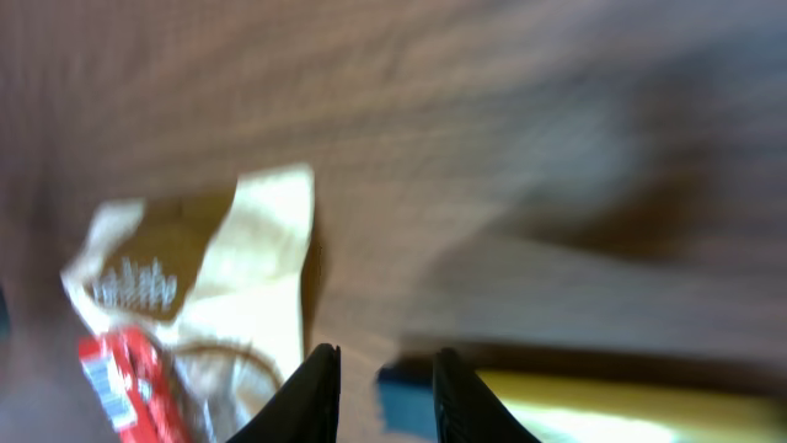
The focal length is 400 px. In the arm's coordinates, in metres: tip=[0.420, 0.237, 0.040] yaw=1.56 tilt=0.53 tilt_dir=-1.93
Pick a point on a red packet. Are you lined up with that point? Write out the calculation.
Red packet: pixel (127, 373)
Where the gripper would land: (457, 294)
Error right in the picture: about -0.135 m
Error up in the picture: about -0.052 m
Picture right, in the arm's axes = (cos(yaw), sin(yaw)) = (cos(1.56), sin(1.56)) = (0.011, 1.000)
Picture up, in the arm's axes = (-sin(yaw), cos(yaw)) = (-1.000, 0.011)
Move = error right * picture right + error up * picture up = -0.135 * (0.011, 1.000) + (-0.052) * (-1.000, 0.011) = (0.051, -0.136) m
New position = tip + move = (0.420, 0.237) + (0.051, -0.136) = (0.471, 0.101) m
Distance to move = sqrt(0.051^2 + (-0.136)^2) = 0.145 m
Lined up (within 0.02 m)? 0.145 >= 0.02, so no
